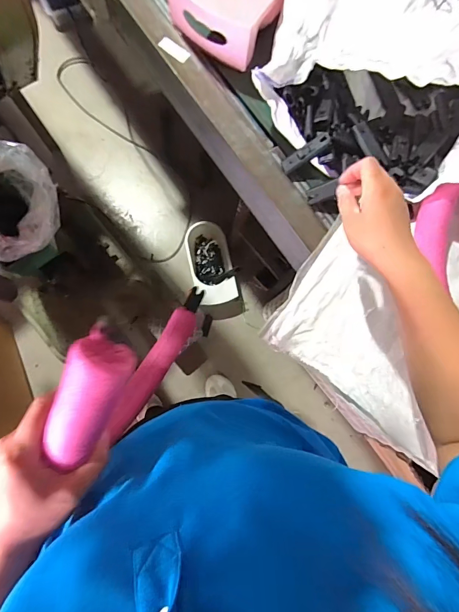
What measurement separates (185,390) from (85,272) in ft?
1.76

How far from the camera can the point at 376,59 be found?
0.50 m

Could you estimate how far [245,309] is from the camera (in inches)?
54.69

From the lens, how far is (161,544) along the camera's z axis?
21.6cm

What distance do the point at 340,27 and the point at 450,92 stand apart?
228 millimetres

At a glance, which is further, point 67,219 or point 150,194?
point 150,194

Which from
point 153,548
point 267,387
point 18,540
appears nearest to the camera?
point 153,548

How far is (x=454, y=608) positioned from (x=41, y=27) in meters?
1.88

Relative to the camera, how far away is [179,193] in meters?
1.42

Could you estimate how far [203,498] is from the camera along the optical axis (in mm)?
238

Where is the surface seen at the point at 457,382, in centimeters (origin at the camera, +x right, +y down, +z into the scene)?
(22.2, 7.5, 35.7)

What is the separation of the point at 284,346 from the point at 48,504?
336 mm

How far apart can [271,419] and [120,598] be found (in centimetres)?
22.6

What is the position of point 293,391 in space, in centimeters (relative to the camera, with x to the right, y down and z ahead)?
(23.0, 30.6, 131.5)

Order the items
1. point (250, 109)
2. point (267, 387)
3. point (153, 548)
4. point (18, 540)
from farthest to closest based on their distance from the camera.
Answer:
point (267, 387)
point (250, 109)
point (18, 540)
point (153, 548)

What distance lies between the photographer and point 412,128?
58.0 cm

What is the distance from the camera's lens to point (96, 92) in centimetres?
140.9

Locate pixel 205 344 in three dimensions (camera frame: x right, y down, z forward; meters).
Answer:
(-0.088, 0.142, 1.352)

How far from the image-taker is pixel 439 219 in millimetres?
550

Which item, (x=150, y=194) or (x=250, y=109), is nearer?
(x=250, y=109)

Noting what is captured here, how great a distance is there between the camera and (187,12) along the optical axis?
1.801 ft

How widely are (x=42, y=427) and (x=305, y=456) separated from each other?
0.668 feet

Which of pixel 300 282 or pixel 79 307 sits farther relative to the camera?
pixel 79 307
